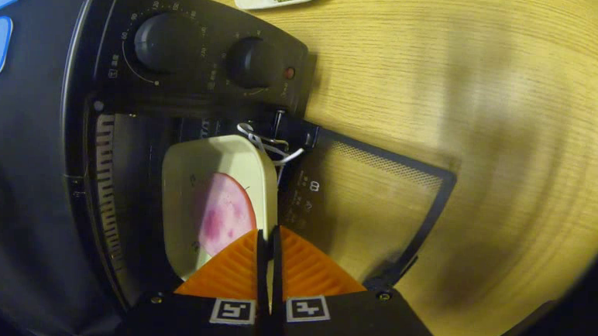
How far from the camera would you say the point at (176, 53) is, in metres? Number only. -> 0.102
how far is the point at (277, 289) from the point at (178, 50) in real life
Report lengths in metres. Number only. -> 0.135
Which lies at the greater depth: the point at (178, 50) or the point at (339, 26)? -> point at (339, 26)
